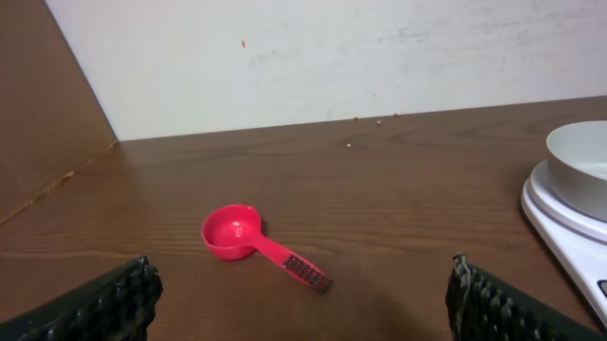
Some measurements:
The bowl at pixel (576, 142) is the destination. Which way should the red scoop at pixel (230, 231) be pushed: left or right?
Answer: Right
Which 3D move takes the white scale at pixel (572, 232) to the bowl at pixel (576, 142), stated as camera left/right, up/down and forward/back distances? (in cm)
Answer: 3.8 cm right, 8.2 cm up, 3.9 cm forward
